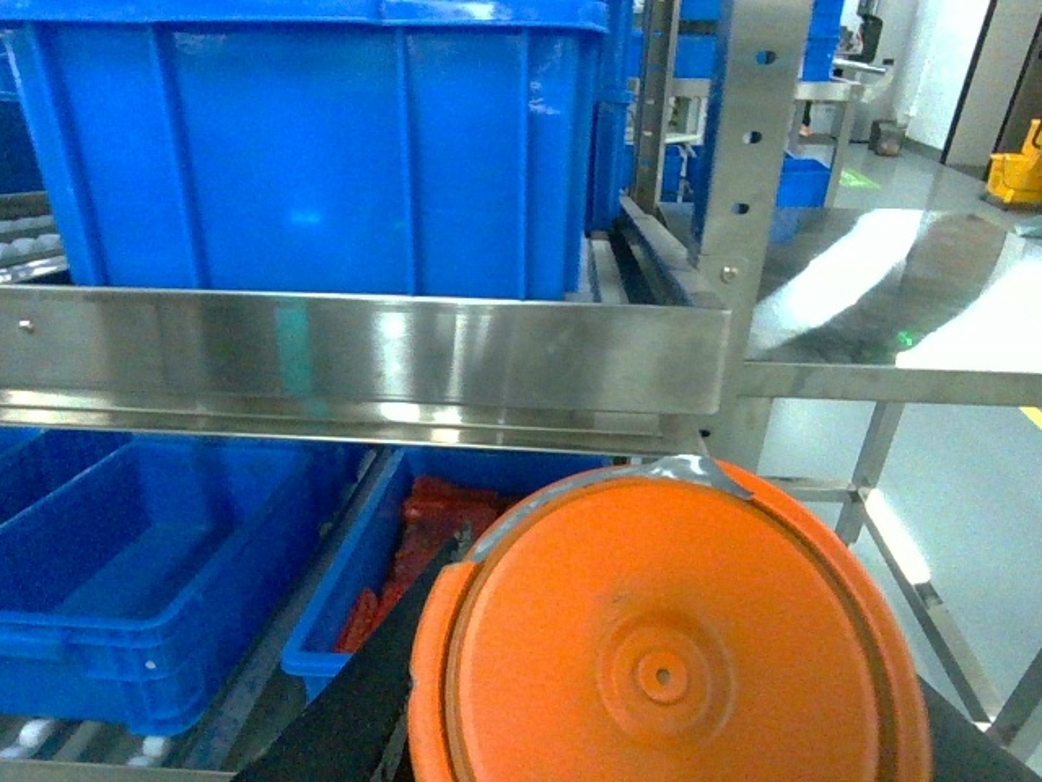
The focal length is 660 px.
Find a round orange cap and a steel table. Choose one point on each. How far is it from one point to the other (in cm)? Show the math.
Round orange cap: pixel (669, 650), depth ≈ 6.4 cm
Steel table: pixel (910, 326), depth ≈ 72.3 cm
Offset across the image ≈ 42.1 cm
Depth offset = 72.3 − 6.4 = 65.9 cm
Total distance = √(offset across the image² + depth offset²) = √(42.1² + 65.9²) = 78.2 cm
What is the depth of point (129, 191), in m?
0.385
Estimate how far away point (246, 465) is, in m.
1.078
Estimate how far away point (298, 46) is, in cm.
34.4
